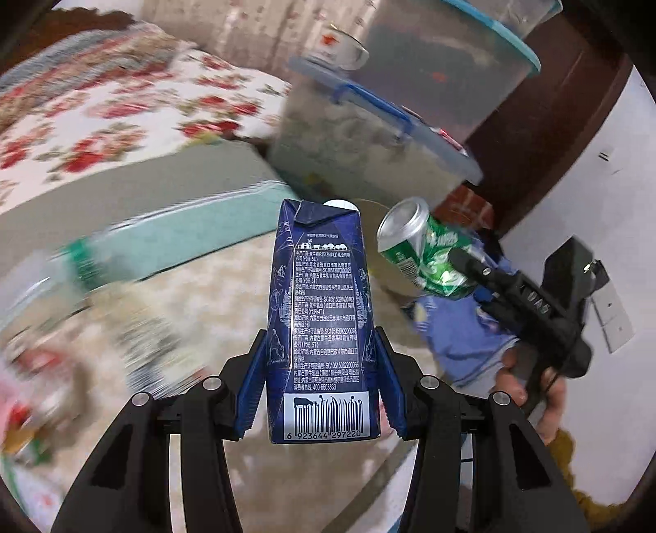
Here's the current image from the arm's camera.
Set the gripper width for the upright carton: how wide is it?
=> 48 millimeters
